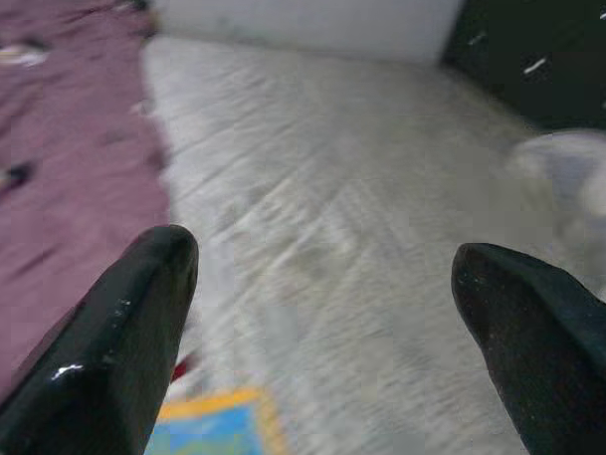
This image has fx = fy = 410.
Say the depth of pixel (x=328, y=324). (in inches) 20.2
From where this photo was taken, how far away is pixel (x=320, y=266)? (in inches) 23.3
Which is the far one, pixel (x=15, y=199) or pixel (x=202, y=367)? pixel (x=15, y=199)
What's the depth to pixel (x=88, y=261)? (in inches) 18.5
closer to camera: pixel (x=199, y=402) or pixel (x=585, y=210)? pixel (x=199, y=402)
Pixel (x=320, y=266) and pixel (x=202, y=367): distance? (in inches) 8.9
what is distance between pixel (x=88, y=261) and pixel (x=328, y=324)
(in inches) 11.7
